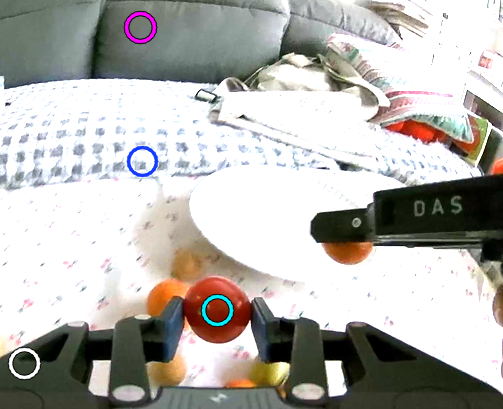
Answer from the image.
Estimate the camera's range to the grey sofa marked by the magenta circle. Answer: Roughly 75.7 cm.
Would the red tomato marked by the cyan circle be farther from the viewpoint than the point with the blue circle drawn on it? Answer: Nope.
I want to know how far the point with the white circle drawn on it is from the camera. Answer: Roughly 5.4 cm from the viewpoint.
